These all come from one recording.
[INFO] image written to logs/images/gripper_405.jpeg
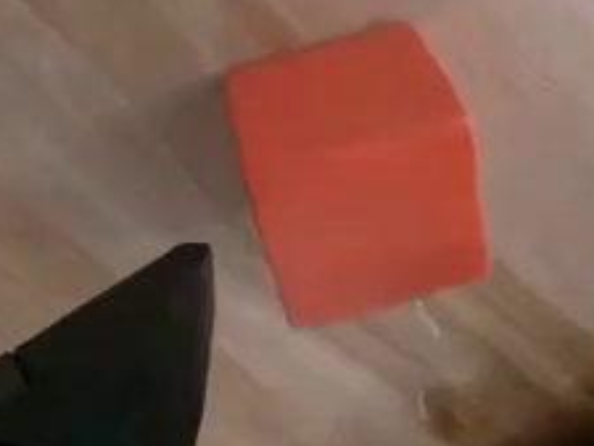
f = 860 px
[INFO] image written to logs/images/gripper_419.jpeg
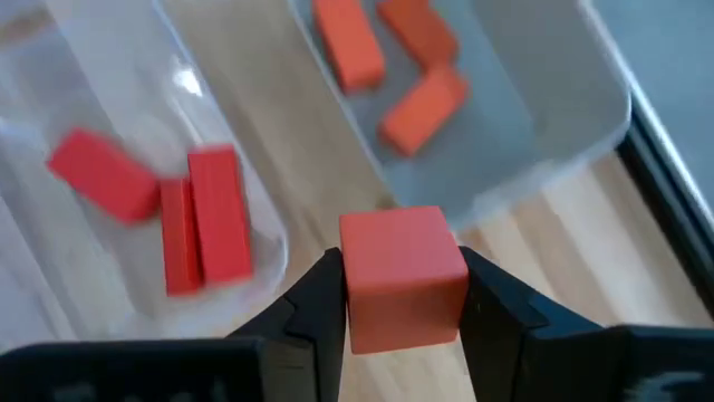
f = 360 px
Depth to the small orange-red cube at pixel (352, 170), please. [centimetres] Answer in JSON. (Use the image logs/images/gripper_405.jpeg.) {"estimate_cm": 11.2}
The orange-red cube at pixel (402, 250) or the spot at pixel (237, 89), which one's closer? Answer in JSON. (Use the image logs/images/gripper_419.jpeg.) {"estimate": "orange-red cube at pixel (402, 250)"}
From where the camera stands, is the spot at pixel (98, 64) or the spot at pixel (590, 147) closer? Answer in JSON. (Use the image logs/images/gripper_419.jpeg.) {"estimate": "spot at pixel (590, 147)"}
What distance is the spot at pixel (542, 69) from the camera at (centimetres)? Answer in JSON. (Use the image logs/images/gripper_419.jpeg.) {"estimate_cm": 23.7}
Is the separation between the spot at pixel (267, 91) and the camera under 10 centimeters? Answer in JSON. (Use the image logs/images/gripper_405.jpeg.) {"estimate": false}
